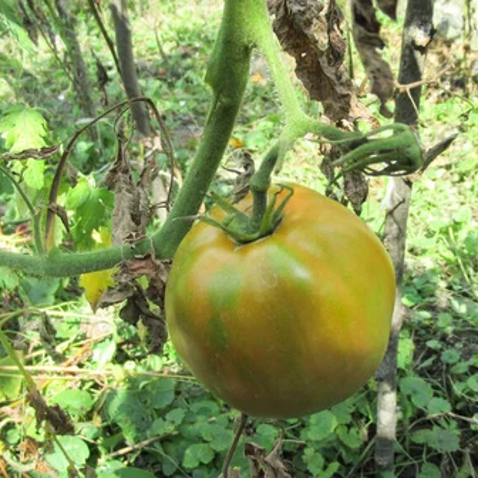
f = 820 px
narrower than 4.2 cm, the tomato at <282, 307>?
[1] No
[2] Yes
=> 1
Estimate the real-world distance between the tomato at <282, 307> and the tomato calyx at <251, 221>.
[1] 1.7 cm
[2] 3.5 cm
=> 2
